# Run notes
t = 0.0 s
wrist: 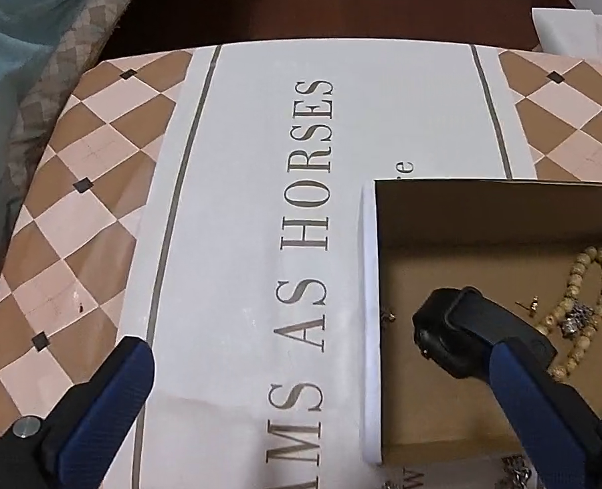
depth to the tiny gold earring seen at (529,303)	21.7 centimetres
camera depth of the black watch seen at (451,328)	17.4 centimetres
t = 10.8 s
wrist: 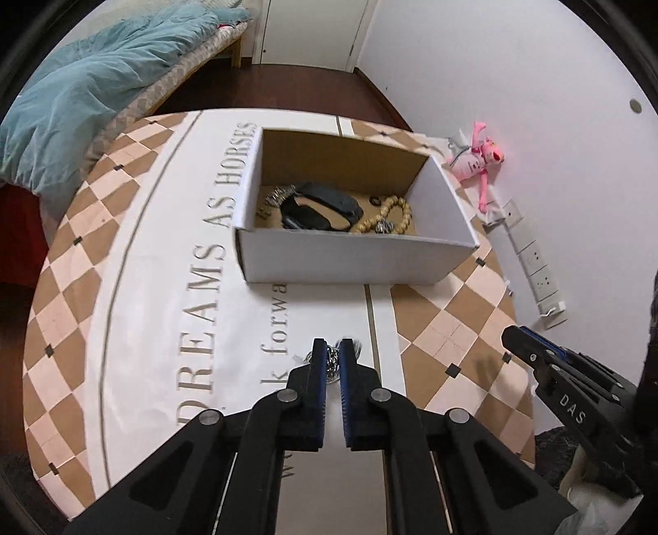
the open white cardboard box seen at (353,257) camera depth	17.6 centimetres
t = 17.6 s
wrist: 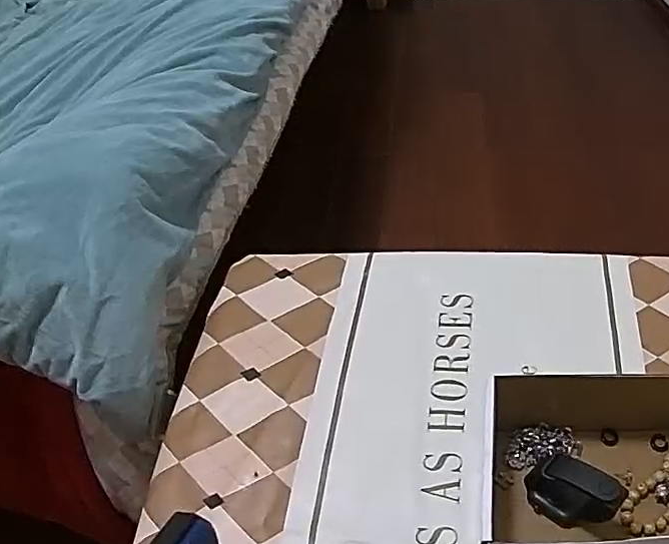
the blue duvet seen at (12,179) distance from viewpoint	53.7 centimetres
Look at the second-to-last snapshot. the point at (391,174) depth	25.3 centimetres
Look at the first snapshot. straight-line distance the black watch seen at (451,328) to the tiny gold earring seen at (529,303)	8.1 centimetres
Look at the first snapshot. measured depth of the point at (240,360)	22.1 centimetres
